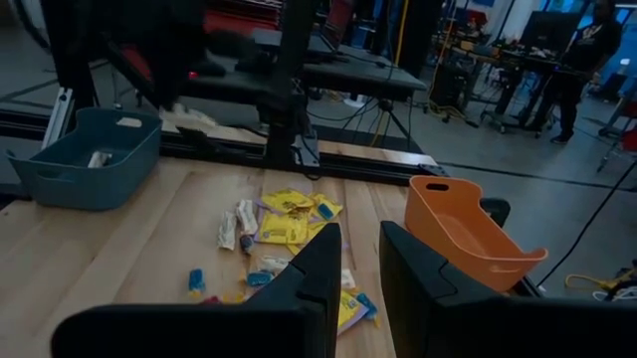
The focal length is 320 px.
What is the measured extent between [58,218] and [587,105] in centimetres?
683.9

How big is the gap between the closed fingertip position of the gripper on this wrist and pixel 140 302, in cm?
33.5

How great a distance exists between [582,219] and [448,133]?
1655 millimetres

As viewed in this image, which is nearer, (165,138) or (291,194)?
(291,194)

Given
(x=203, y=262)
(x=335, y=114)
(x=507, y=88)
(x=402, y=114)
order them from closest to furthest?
(x=203, y=262)
(x=335, y=114)
(x=402, y=114)
(x=507, y=88)

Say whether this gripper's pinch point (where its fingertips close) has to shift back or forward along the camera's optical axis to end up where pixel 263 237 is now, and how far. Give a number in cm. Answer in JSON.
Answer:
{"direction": "forward", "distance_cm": 35.7}

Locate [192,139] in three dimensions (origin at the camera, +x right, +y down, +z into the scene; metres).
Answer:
(-0.246, -0.078, 0.616)

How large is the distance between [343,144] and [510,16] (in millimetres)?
5245

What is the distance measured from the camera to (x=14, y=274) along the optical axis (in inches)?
13.72

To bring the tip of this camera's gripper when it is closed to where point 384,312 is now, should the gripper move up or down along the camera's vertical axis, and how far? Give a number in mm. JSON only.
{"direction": "down", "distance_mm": 144}

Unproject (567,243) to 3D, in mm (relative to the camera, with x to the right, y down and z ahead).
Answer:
(1715, 435, 2228)

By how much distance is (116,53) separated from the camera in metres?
0.519

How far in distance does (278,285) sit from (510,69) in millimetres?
5054

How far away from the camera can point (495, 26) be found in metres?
4.769

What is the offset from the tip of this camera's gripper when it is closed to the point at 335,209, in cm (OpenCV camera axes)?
(1.4, 3.1, 44.6)

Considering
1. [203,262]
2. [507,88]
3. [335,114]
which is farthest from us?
[507,88]

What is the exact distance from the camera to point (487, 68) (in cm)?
508.5

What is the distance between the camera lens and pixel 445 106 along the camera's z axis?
15.240 ft

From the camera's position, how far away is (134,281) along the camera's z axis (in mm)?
369

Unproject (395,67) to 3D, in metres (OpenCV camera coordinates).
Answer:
(0.258, -0.395, 1.120)

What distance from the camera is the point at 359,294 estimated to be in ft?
1.322

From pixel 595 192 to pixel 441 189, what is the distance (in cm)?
349.2

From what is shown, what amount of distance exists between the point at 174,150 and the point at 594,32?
4.704 metres

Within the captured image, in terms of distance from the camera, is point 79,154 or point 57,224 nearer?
point 57,224

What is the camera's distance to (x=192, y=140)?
618mm

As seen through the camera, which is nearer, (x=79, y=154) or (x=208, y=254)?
(x=208, y=254)

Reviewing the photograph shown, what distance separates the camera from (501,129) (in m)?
4.367
